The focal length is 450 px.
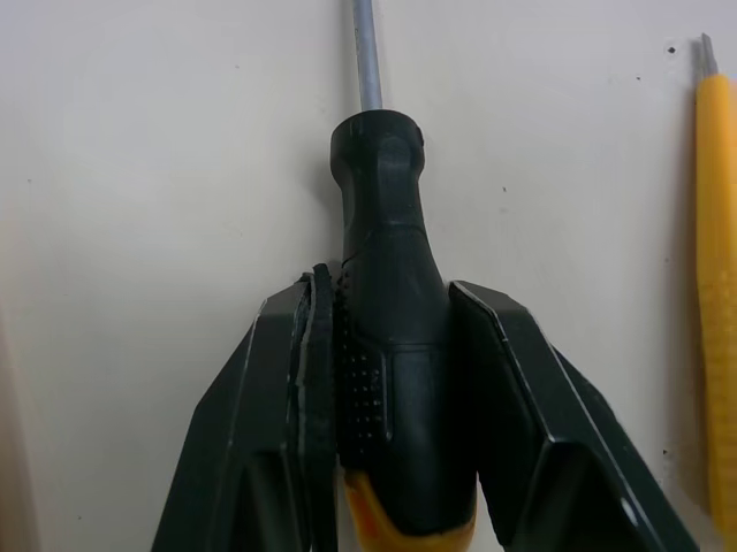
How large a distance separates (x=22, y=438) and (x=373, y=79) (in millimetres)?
118

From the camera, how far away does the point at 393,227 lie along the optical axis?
0.09m

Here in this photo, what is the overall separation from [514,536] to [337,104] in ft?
0.35

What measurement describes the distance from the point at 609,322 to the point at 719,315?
22mm

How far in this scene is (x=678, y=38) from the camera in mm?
131

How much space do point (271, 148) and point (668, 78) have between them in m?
0.11

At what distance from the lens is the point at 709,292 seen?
101 mm

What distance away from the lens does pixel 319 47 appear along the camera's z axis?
0.13 metres

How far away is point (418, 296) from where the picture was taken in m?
0.08

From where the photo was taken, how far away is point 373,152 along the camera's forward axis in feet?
0.32

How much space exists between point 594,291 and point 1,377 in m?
0.14

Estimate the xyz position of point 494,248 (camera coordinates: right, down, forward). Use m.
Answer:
(0.031, -0.006, 0.113)

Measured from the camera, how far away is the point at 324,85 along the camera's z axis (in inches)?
4.89

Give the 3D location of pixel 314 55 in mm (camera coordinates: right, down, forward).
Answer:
(-15, -62, 127)

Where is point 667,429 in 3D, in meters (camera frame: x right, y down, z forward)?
(0.065, 0.034, 0.098)

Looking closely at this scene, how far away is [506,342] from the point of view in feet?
0.22

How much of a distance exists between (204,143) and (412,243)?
0.07 meters

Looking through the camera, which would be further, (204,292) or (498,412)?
(204,292)

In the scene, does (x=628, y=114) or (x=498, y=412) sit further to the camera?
(x=628, y=114)

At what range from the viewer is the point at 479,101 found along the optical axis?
0.409 ft

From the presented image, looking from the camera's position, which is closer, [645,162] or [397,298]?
[397,298]
